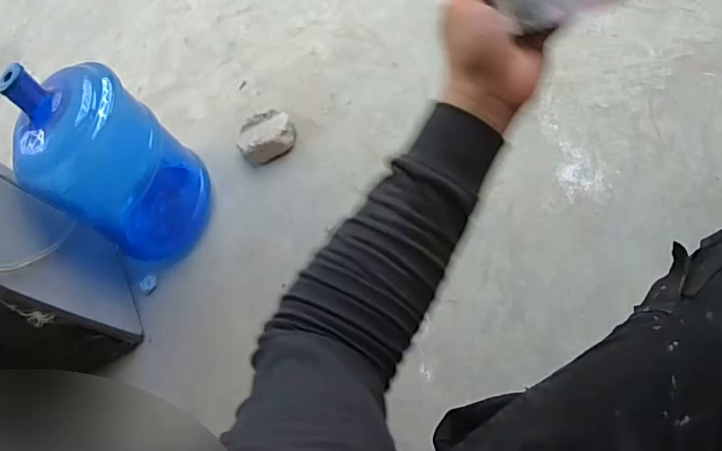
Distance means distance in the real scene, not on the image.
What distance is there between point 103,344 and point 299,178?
509 mm

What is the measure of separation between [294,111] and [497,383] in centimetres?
68.4

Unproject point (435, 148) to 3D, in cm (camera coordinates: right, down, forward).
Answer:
(5.4, -5.5, 39.4)

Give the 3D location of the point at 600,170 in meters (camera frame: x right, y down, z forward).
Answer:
(0.414, -0.087, 0.896)

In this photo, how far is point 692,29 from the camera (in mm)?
924

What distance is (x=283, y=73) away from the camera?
118.9 centimetres

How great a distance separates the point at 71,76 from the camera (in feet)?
2.764

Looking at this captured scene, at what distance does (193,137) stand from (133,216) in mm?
229

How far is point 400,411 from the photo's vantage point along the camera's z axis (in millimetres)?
821

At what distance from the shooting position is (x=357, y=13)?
1.192m

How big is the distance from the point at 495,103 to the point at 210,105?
37.86 inches

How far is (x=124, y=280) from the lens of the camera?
3.520 ft

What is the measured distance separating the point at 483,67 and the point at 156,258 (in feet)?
2.879

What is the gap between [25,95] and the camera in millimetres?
741

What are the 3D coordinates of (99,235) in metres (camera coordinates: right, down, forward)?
(-0.534, 0.036, 1.047)

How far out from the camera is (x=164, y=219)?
107.2 cm

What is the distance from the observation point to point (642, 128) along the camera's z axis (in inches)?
35.51
